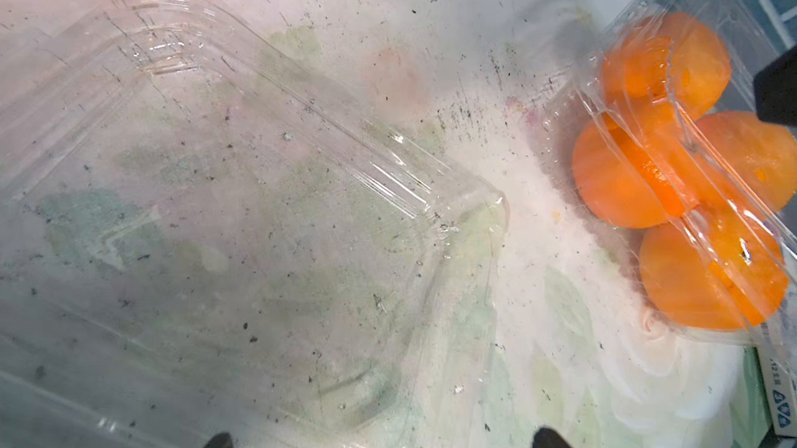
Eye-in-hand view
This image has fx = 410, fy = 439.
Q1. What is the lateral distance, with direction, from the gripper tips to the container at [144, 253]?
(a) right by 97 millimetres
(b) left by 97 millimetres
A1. b

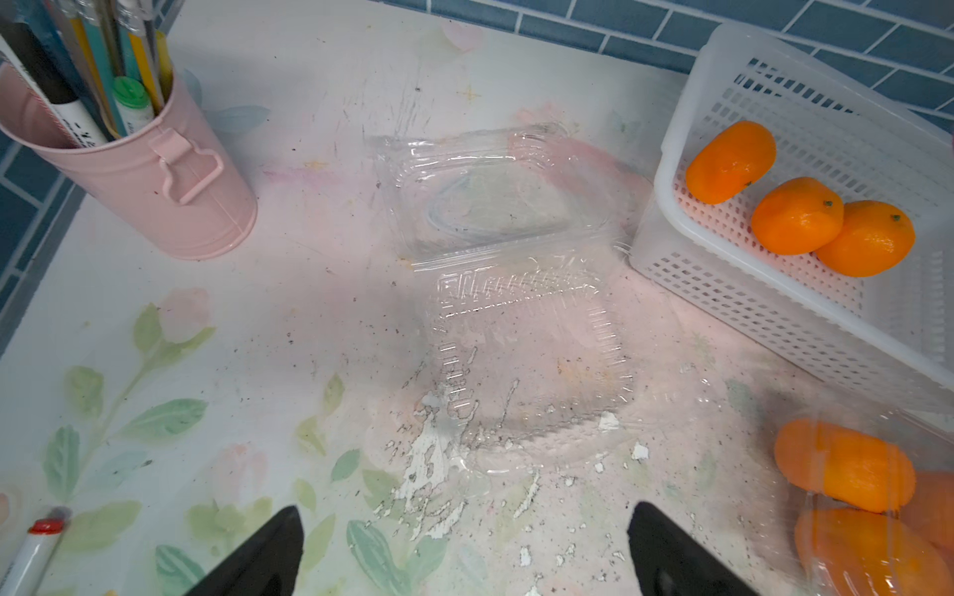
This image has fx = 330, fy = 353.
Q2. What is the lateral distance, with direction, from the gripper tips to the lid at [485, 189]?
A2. right by 20 millimetres

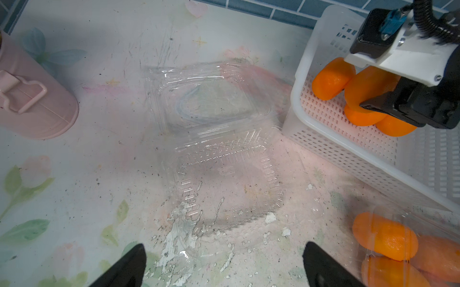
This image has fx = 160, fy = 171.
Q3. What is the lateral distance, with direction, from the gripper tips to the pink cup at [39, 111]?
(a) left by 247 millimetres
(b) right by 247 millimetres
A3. a

